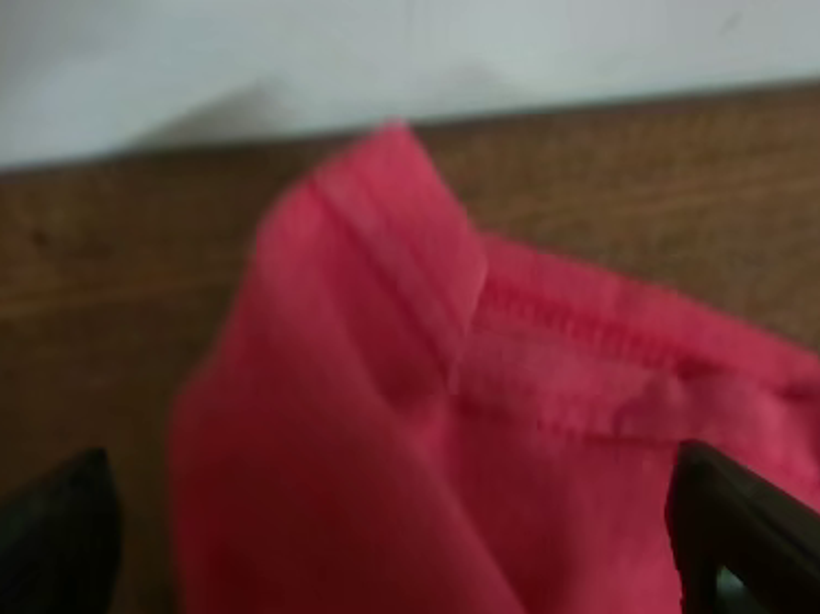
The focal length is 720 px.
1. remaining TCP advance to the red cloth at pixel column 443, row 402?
1.1 inches.
